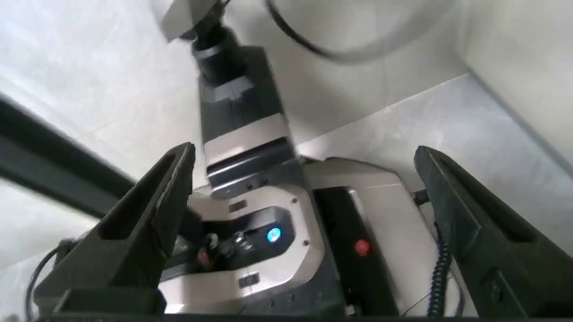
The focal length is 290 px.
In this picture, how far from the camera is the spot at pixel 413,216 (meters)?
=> about 0.632 metres
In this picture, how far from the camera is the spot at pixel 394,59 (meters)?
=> about 0.797 metres
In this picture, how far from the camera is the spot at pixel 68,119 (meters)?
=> about 0.606 metres
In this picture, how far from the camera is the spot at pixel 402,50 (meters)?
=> about 0.775 metres
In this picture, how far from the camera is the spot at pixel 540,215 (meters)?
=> about 0.654 metres
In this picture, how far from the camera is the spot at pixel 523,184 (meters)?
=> about 0.693 metres
